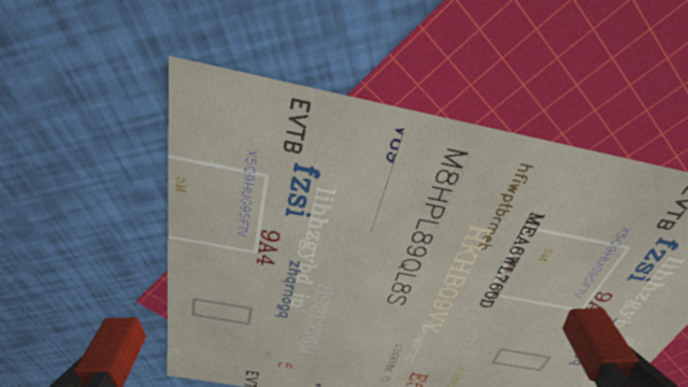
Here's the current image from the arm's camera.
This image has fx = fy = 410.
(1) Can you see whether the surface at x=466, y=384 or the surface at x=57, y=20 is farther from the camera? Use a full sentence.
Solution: Given the surface at x=466, y=384 and the surface at x=57, y=20, the farther one from the lens is the surface at x=466, y=384.
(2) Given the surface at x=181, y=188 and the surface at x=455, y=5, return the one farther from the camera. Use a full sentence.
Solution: Comparing the surface at x=455, y=5 and the surface at x=181, y=188, the more distant object is the surface at x=181, y=188.
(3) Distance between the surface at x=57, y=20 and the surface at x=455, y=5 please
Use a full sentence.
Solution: The surface at x=57, y=20 and the surface at x=455, y=5 are 15.1cm apart.
